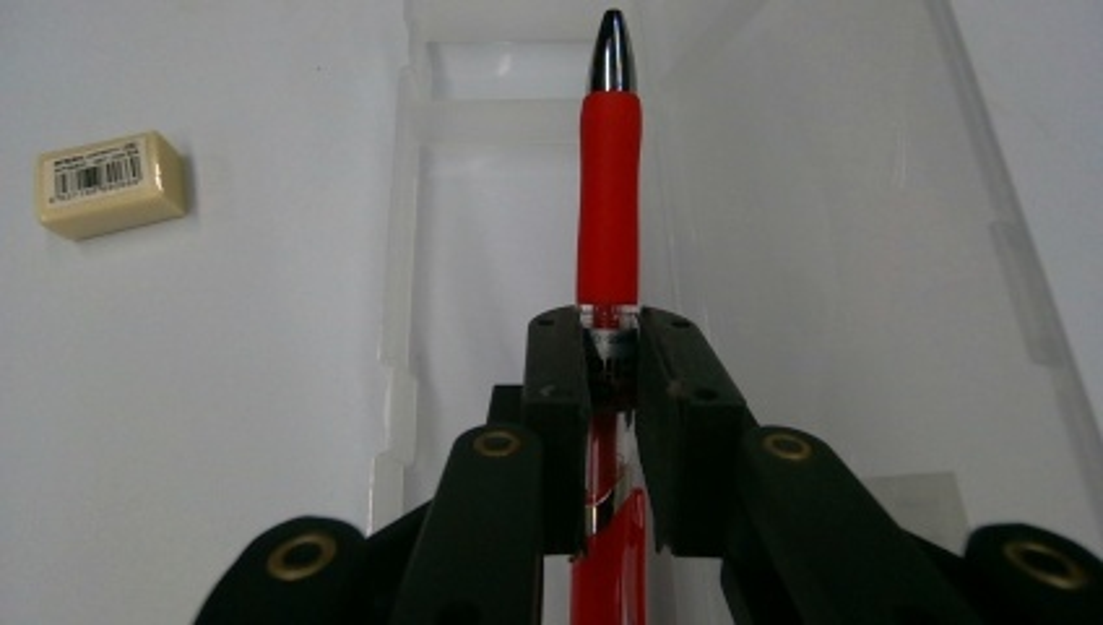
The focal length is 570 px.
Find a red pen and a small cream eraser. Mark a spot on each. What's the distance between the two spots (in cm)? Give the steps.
Red pen: at (607, 571), depth ≈ 8.7 cm
Small cream eraser: at (107, 188), depth ≈ 15.5 cm
Offset across the image ≈ 15.1 cm
Depth offset = 15.5 − 8.7 = 6.8 cm
Total distance = √(offset across the image² + depth offset²) = √(15.1² + 6.8²) = 16.6 cm
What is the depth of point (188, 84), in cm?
18.2
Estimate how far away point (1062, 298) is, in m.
0.164
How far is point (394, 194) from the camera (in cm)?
17.1
